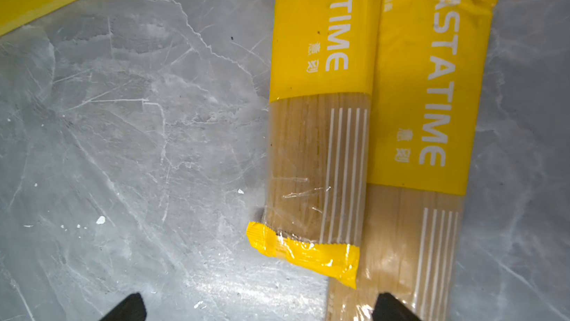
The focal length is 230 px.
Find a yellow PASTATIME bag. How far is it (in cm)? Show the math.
Pixel: (327, 2)
Edge pixels: (269, 116), (368, 127)
Size in the image = sqrt((368 - 269)^2 + (127 - 116)^2) = 100 px
Actual size ≈ 7.6 cm
Distance from the camera = focal length * actual size / size in the image = 230 * 7.6 / 100 = 17.5 cm
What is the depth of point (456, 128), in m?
0.153
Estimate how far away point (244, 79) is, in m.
0.229
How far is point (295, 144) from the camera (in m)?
0.179
